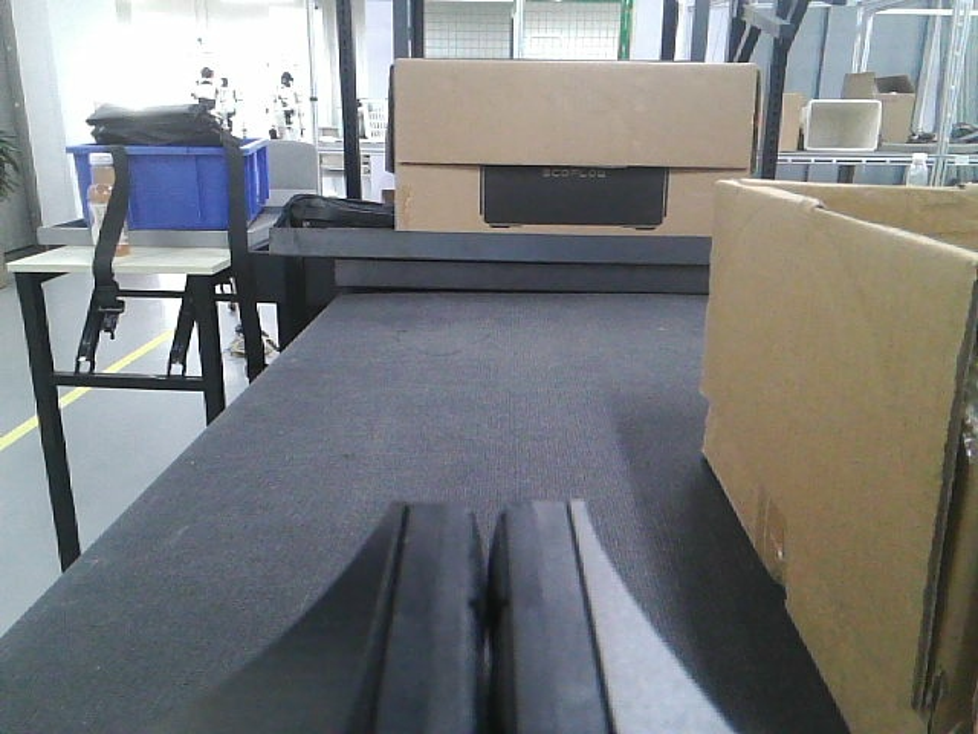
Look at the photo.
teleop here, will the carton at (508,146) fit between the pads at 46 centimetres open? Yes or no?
Yes.
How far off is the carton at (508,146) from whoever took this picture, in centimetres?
97.4 centimetres.
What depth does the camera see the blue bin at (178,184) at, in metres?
1.496 metres.
